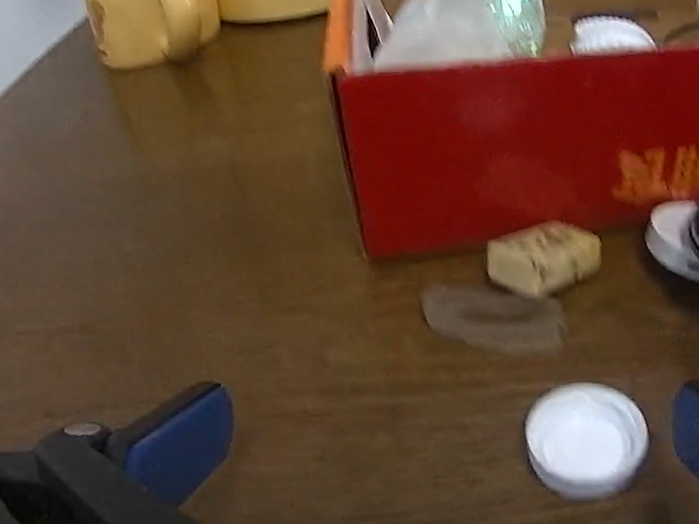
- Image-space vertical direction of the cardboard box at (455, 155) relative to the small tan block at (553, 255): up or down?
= up
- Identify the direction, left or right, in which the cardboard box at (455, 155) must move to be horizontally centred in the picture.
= left
